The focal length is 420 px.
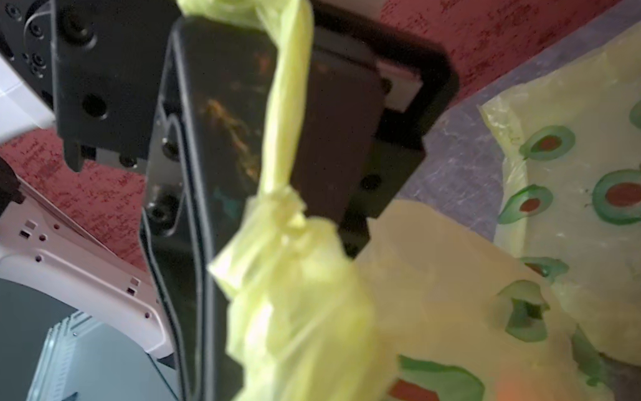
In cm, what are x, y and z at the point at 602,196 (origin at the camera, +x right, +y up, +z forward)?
(25.8, -0.1, 46.6)

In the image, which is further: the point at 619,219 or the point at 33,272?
the point at 619,219

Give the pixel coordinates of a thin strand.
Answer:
(284, 96)

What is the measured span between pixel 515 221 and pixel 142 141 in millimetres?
447

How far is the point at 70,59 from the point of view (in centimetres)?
9.5

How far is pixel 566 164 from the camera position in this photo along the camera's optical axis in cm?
50.3

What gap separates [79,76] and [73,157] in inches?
1.22

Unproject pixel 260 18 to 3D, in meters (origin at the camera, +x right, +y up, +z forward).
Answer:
(-0.013, 0.033, 0.086)

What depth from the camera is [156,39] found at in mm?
94

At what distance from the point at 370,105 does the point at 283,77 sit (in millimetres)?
23

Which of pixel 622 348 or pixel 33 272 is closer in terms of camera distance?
pixel 33 272

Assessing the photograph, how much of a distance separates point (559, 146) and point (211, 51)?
515mm

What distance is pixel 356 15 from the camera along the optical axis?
110 millimetres

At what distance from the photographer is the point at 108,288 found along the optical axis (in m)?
0.356

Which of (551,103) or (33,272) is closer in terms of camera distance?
(33,272)

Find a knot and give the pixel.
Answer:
(289, 246)

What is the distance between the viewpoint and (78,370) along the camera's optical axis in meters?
0.718

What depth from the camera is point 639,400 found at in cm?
35.1

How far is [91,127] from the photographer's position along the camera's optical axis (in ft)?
0.356
